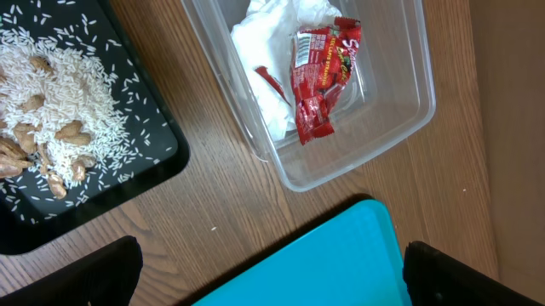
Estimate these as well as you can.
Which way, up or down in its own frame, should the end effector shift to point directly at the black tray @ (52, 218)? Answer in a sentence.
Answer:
The gripper should go down.
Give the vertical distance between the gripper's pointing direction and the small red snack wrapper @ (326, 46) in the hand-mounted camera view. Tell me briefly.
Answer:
Just 4.9 centimetres up.
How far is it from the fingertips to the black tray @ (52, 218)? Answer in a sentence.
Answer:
I estimate 28.6 centimetres.
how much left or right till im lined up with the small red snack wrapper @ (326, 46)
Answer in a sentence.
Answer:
It's 5.1 centimetres to the right.
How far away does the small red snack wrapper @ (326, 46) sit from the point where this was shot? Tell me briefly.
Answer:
Roughly 26.7 centimetres from the viewpoint.
